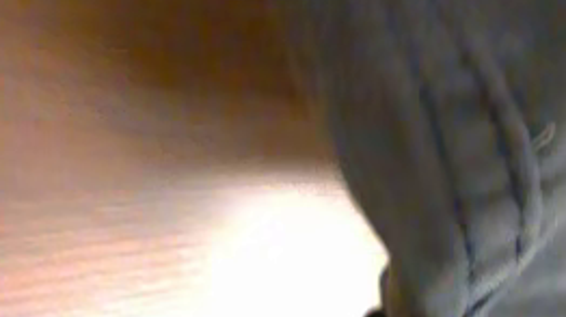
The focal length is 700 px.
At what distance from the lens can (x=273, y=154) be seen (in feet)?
0.47

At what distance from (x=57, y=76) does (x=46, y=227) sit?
0.080 ft

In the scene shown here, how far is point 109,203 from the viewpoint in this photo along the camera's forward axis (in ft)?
0.42

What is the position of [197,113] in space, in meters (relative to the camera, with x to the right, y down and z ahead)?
(-0.015, -0.008, 0.133)

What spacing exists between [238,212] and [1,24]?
5.5cm

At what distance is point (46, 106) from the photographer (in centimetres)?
11.7

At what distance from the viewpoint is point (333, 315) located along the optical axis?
0.550 feet

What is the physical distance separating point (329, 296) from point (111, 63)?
0.246 feet

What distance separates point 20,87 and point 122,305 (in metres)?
0.04

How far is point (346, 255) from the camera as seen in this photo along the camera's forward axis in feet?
0.54

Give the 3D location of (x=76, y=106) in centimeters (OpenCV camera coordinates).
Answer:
(-3.2, -0.9, 12.0)

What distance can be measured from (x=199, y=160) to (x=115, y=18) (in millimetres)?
31

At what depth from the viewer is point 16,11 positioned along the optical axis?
111mm

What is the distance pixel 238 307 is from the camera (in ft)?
0.49

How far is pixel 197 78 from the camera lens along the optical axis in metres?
0.13

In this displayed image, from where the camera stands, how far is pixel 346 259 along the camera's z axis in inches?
6.49

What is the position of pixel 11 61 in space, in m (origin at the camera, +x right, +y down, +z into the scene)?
(-0.039, -0.015, 0.112)
